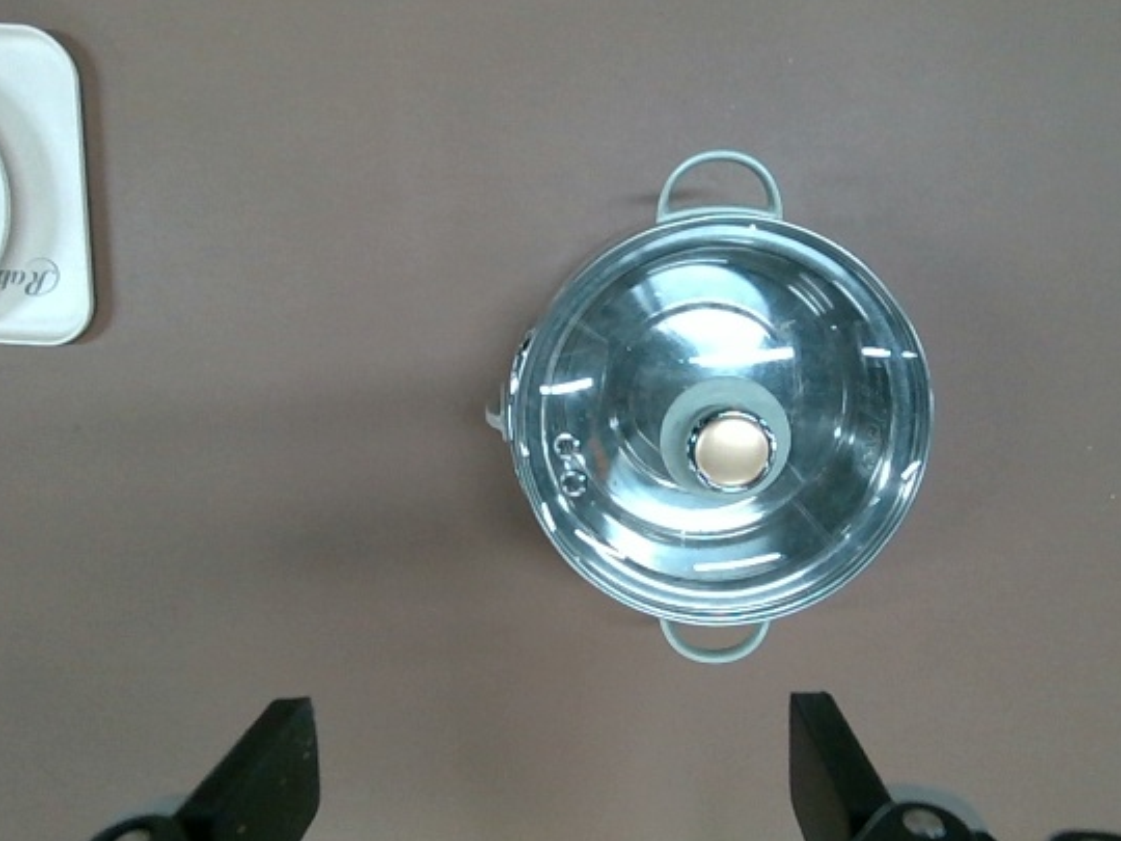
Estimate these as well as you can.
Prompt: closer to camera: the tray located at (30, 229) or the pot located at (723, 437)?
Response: the pot

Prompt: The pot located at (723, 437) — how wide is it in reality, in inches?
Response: 9.4in

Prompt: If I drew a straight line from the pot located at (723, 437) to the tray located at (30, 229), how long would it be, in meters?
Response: 0.522m

